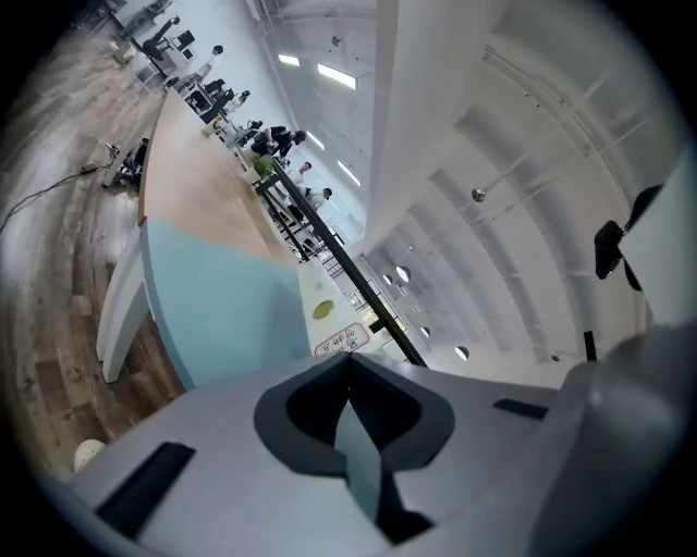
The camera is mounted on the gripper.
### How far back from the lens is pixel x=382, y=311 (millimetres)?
997 mm

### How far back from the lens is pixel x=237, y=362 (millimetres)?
159 mm

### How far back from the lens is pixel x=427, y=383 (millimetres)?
64 mm

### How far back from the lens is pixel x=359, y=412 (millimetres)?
90 mm

